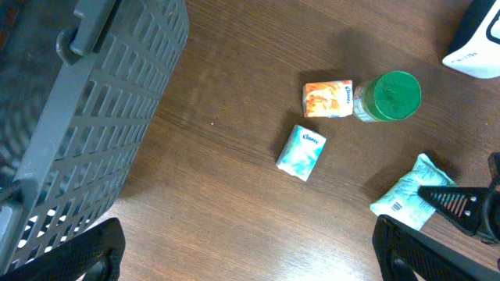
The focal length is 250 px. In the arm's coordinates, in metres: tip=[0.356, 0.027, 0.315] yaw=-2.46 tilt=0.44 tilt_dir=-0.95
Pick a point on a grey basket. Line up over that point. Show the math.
Grey basket: pixel (72, 168)
Spot straight below the gripper: (244, 158)
Gap right in the image ≈ -0.145 m
Gap up in the image ≈ 0.007 m (as if seen from straight overhead; perspective puts the point's pixel below the landing spot)
Image right, in the arm's axes = (cos(yaw), sin(yaw)) = (cos(-2.46), sin(-2.46)) = (-0.777, -0.630)
Image up, in the arm's axes = (-sin(yaw), cos(yaw)) = (0.630, -0.777)
Move = gap right · image right + gap up · image up = -0.145 · (-0.777, -0.630) + 0.007 · (0.630, -0.777) = (0.117, 0.086) m
Target = tip + move = (0.356, 0.027) + (0.117, 0.086) = (0.473, 0.113) m
Length of the move = √(0.117² + 0.086²) = 0.145 m
Already lined up (within 0.02 m)? 0.145 ≥ 0.02, so no
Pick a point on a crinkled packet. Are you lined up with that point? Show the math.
Crinkled packet: pixel (400, 204)
Spot straight below the gripper: (244, 158)
Gap right in the image ≈ 0.250 m
Gap up in the image ≈ -0.068 m
Image right, in the arm's axes = (cos(yaw), sin(yaw)) = (cos(-2.46), sin(-2.46)) = (-0.777, -0.630)
Image up, in the arm's axes = (-sin(yaw), cos(yaw)) = (0.630, -0.777)
Move = gap right · image right + gap up · image up = 0.250 · (-0.777, -0.630) + (-0.068) · (0.630, -0.777) = (-0.237, -0.105) m
Target = tip + move = (0.356, 0.027) + (-0.237, -0.105) = (0.119, -0.078) m
Length of the move = √((-0.237)² + (-0.105)²) = 0.259 m
Lined up (within 0.02 m)? 0.259 ≥ 0.02, so no
